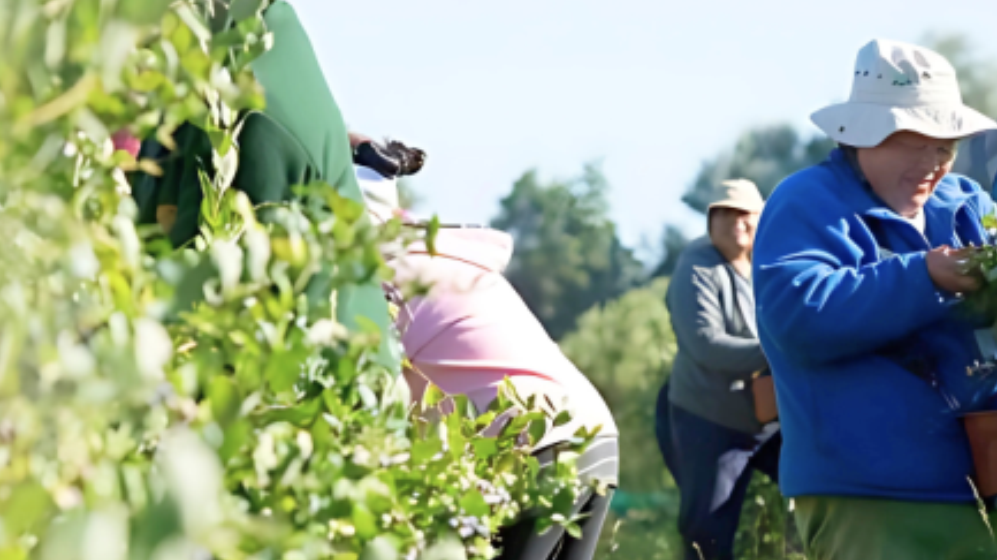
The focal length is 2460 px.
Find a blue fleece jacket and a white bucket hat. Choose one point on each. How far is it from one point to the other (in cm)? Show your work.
Blue fleece jacket: pixel (871, 339), depth ≈ 479.4 cm
White bucket hat: pixel (901, 97), depth ≈ 497.9 cm
Gap in the image plane ≈ 49.6 cm
Depth gap = 497.9 − 479.4 = 18.5 cm
Straight-line distance = √(gap in the image plane² + depth gap²) = √(49.6² + 18.5²) = 52.9 cm
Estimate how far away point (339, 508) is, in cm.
307.0
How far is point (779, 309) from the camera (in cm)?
487.7
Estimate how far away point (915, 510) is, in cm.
483.6
